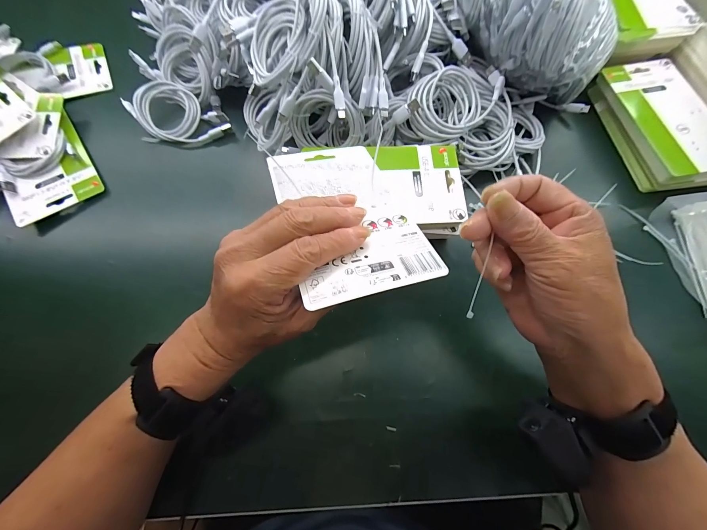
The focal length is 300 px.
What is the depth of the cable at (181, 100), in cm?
40.3
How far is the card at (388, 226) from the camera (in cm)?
24.5
